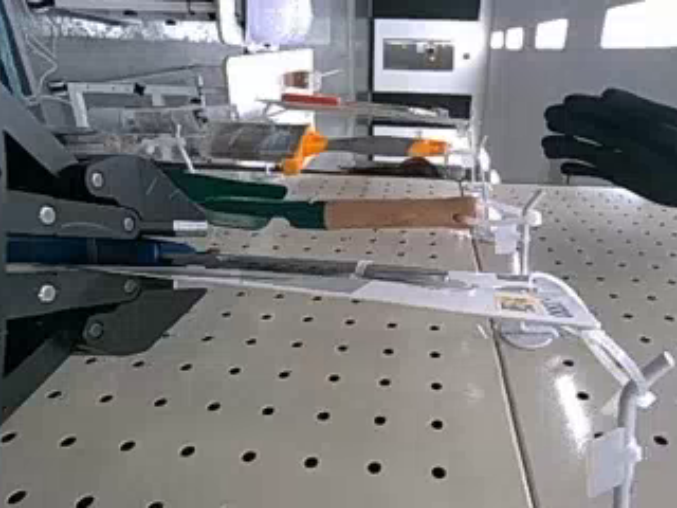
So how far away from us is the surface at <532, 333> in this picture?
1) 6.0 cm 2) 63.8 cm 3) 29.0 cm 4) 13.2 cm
3
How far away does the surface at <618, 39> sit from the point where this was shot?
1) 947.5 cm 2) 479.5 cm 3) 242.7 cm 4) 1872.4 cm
3
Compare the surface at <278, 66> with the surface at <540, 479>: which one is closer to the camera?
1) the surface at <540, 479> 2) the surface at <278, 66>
1
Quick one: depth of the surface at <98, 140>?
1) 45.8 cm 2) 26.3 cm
1
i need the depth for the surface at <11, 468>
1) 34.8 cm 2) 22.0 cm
2
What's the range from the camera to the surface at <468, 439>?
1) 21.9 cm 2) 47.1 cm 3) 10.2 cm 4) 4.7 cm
1
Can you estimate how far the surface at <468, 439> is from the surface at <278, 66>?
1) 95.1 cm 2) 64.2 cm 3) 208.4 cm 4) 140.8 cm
3
